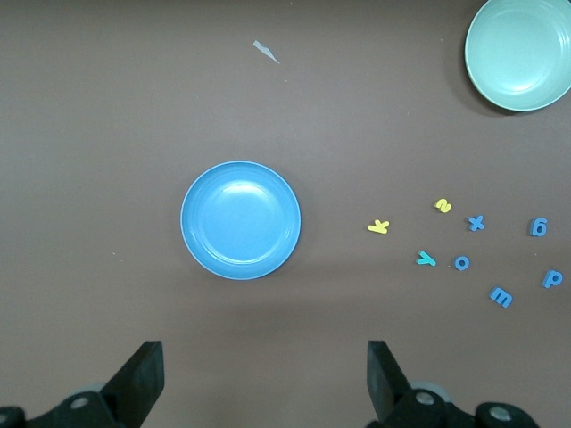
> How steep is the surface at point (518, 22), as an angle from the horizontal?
1 deg.
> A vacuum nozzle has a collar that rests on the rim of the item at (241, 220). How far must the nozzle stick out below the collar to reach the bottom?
0.7 inches.
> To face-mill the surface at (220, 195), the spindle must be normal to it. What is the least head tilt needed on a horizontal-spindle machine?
86 deg.
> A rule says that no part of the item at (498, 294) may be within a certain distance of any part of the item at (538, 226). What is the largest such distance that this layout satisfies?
4.2 inches.
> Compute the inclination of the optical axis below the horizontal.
86 deg.
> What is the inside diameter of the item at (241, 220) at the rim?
7.3 inches.
